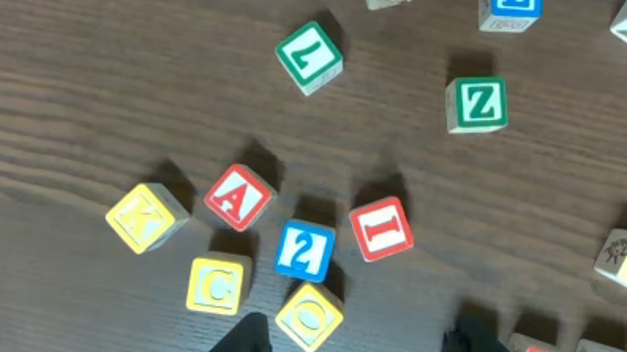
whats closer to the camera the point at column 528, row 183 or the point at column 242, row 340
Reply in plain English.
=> the point at column 242, row 340
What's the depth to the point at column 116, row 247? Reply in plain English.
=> Estimated at 33.7 centimetres.
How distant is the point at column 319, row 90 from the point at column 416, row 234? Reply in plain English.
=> It comes to 11.1 centimetres.
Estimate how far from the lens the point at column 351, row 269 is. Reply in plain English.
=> Depth: 32.7 centimetres.
